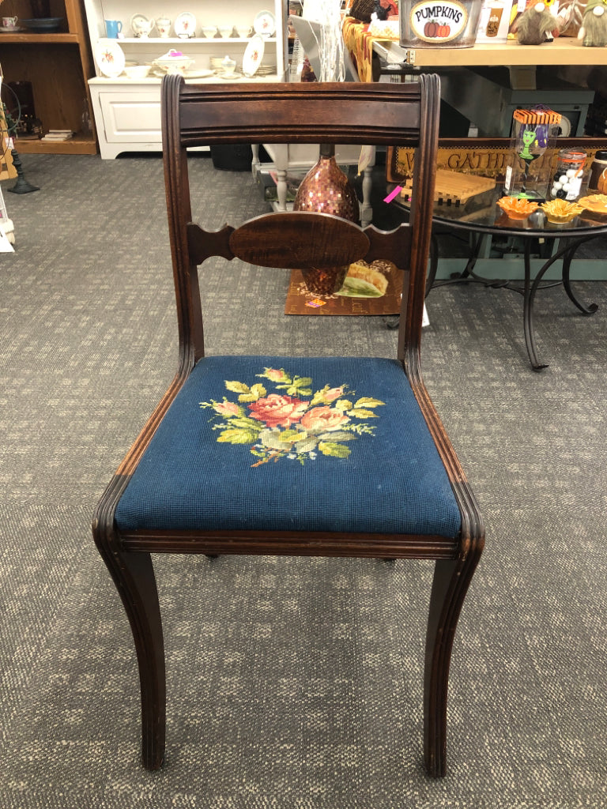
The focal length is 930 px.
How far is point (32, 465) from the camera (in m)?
1.999
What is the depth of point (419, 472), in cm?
122.1
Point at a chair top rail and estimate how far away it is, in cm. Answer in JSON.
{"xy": [300, 113], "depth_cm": 137.0}
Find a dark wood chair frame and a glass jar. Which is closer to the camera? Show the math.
Dark wood chair frame: at (350, 240), depth ≈ 137.8 cm
Glass jar: at (568, 174), depth ≈ 237.3 cm
Comparison: 137.8 < 237.3
Answer: dark wood chair frame
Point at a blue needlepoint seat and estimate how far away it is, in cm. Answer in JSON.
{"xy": [293, 453], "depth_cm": 127.2}
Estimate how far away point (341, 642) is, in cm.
157.8
